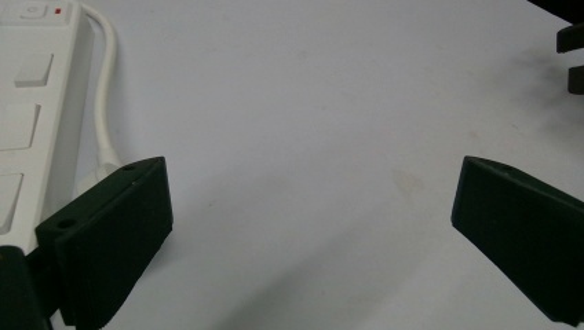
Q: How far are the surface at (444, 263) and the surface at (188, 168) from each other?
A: approx. 15.9 centimeters
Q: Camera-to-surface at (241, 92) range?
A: approx. 22.2 centimeters
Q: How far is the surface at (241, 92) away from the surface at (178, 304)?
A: approx. 14.7 centimeters
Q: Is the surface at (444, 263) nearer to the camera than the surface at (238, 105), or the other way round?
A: the surface at (444, 263)
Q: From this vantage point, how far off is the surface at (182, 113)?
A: approx. 20.1 centimeters
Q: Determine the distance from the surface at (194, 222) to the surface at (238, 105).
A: approx. 9.3 centimeters
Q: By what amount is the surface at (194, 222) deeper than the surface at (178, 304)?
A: approx. 2.4 centimeters
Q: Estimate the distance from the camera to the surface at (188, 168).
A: approx. 17.8 centimeters
